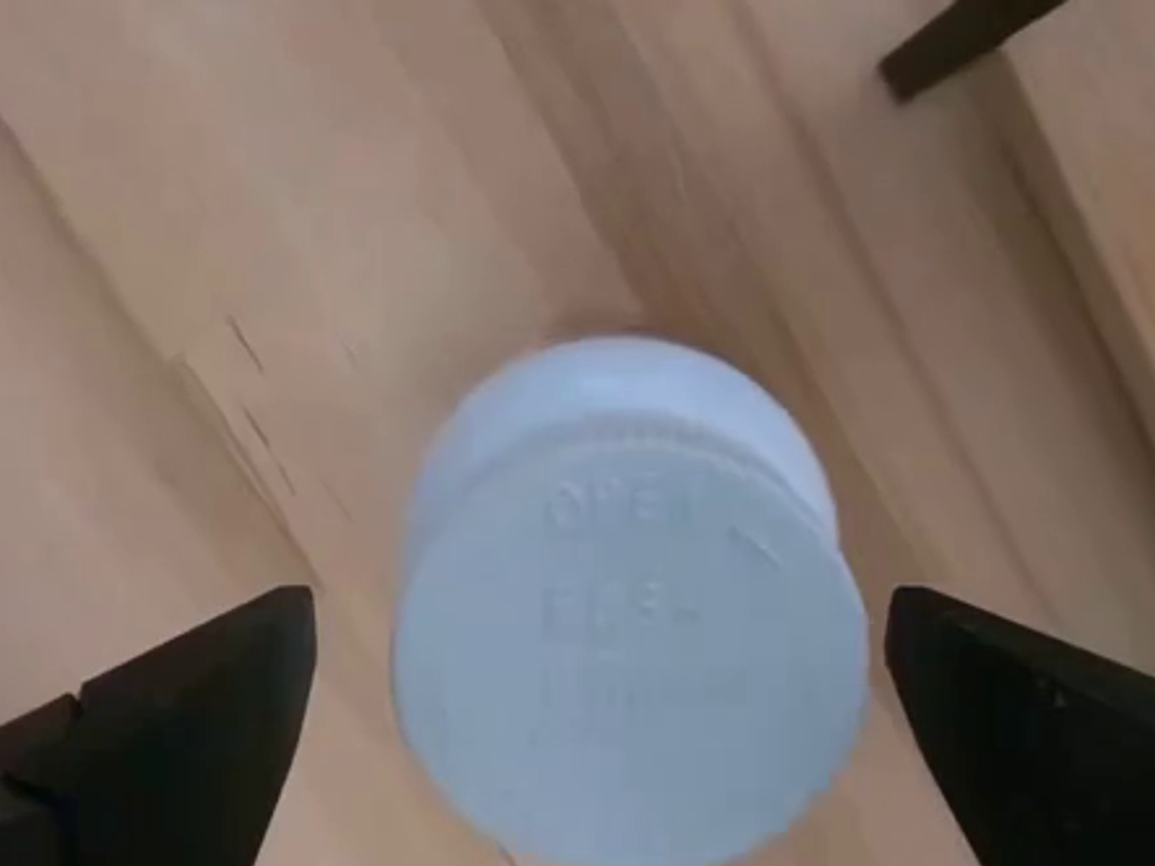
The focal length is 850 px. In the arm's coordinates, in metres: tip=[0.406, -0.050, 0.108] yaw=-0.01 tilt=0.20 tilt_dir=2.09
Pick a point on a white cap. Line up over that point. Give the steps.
White cap: at (630, 604)
Going straight down, the gripper lands at: (616, 618)
Gap right in the image ≈ 0.001 m
Gap up in the image ≈ 0.010 m
Image right, in the arm's axes = (cos(yaw), sin(yaw)) = (cos(-0.01), sin(-0.01)) = (1.000, -0.010)
Image up, in the arm's axes = (-sin(yaw), cos(yaw)) = (0.010, 1.000)
Move = gap right × image right + gap up × image up = 0.001 × (1.000, -0.010) + 0.010 × (0.010, 1.000) = (0.001, 0.010) m
Target = tip + move = (0.406, -0.050) + (0.001, 0.010) = (0.407, -0.040) m
Distance to move = √(0.001² + 0.010²) = 0.010 m
Lined up to begin with (within 0.02 m)? 0.010 < 0.02, so yes
